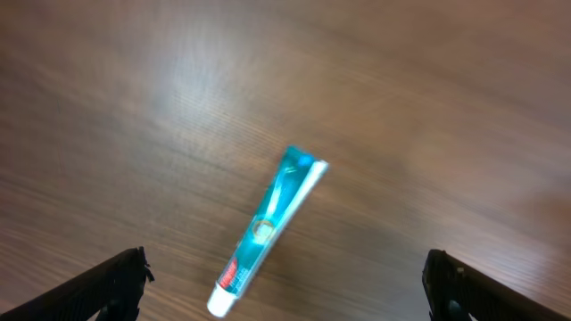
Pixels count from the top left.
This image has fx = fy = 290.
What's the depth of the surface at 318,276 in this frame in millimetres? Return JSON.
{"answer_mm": 236}
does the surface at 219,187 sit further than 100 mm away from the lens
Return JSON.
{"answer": true}
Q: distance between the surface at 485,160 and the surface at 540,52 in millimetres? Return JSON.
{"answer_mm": 93}
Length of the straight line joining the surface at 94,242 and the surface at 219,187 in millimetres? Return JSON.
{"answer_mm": 109}
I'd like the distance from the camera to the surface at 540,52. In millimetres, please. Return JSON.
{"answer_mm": 225}
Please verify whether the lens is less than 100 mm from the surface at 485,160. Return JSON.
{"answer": false}
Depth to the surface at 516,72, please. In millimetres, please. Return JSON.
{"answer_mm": 226}
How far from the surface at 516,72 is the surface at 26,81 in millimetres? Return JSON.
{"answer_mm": 376}
